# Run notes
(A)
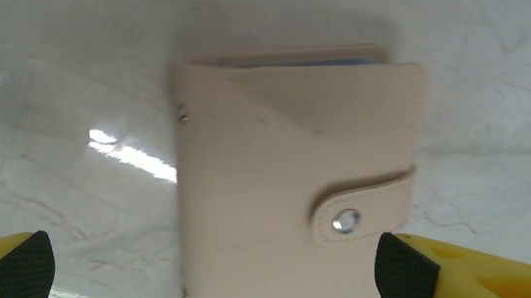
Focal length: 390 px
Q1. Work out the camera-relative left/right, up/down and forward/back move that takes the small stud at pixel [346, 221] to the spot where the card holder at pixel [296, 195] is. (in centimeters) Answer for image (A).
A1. Left 1.8 cm, up 1.0 cm and back 0.5 cm.

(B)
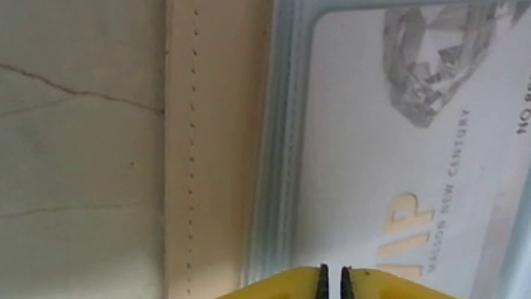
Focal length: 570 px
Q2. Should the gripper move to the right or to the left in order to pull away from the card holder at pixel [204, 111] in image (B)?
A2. Right.

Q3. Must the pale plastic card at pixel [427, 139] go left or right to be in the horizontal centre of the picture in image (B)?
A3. Left.

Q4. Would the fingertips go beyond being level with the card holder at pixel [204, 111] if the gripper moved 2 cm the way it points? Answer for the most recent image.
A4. Yes.

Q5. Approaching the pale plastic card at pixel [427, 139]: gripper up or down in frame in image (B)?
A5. Up.

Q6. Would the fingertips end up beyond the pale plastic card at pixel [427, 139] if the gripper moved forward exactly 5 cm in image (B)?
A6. Yes.

